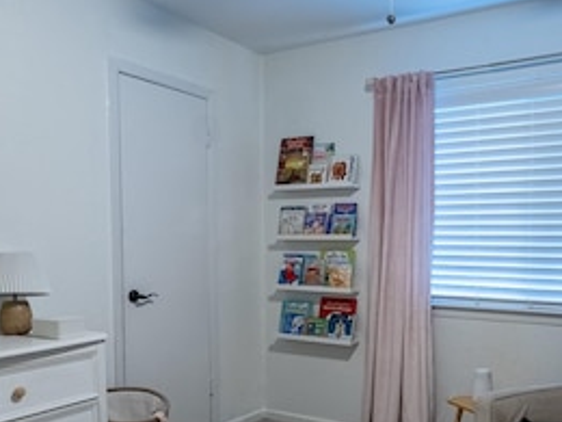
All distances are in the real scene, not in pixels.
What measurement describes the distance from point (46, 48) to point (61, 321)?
47.3 inches

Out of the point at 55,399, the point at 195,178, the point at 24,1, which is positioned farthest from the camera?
the point at 195,178

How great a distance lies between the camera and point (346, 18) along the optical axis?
320 centimetres

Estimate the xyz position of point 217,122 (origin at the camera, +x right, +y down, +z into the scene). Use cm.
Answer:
(-34, -49, 353)

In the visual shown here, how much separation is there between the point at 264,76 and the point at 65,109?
1431 millimetres

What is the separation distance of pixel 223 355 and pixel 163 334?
49 cm

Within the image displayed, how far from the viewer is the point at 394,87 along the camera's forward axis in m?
3.19

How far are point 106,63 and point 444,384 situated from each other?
92.4 inches

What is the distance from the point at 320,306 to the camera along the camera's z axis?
3.49 metres

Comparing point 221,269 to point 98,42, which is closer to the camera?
point 98,42

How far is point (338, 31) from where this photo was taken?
11.1 ft

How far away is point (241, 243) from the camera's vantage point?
3.64m

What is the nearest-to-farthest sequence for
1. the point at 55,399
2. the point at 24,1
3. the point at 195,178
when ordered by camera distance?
1. the point at 55,399
2. the point at 24,1
3. the point at 195,178

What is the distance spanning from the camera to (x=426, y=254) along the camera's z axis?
9.86ft

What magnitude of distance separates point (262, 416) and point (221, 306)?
83 cm

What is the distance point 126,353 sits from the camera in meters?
2.95

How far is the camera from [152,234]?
10.3 feet

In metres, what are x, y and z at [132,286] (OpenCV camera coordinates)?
(-0.73, 0.40, 3.01)

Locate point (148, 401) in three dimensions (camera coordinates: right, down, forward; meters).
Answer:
(-0.63, 0.94, 2.82)

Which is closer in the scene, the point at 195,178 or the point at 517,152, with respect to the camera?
the point at 517,152

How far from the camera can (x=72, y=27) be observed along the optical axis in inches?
112

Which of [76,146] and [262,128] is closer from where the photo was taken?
[76,146]

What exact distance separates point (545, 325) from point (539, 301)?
13 centimetres
